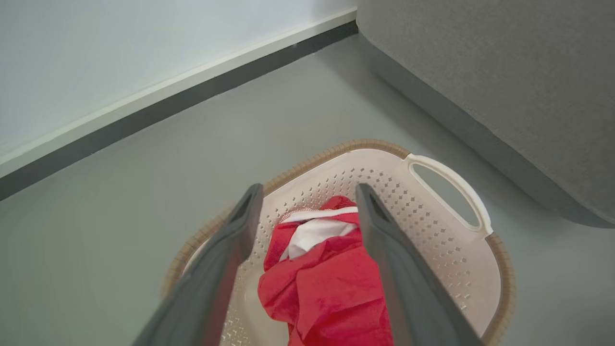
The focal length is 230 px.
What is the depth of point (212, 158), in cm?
41.2
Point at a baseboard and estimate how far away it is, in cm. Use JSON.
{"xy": [56, 150], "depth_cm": 36.1}
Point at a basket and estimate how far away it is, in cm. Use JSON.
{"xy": [464, 253], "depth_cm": 25.6}
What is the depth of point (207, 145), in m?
0.42
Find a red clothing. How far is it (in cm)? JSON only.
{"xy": [321, 294], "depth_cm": 22.3}
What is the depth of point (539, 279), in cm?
34.7
